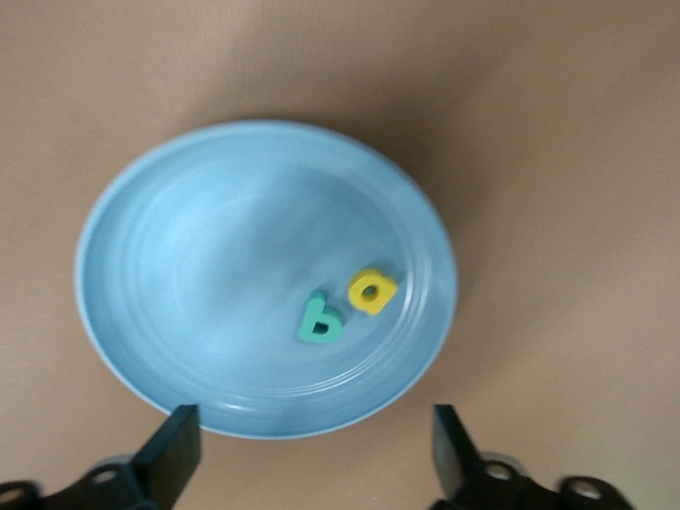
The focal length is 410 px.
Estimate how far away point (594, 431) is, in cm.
32.4
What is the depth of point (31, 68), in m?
0.181
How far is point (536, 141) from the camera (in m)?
0.217
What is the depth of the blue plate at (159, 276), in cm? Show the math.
Actual size ~ 19.4 cm
Edge pixels: (75, 281), (457, 281)
Apparent size = 457 - 75 = 382 px
Distance = focal length * actual size / apparent size = 410 * 19.4 / 382 = 20.8 cm
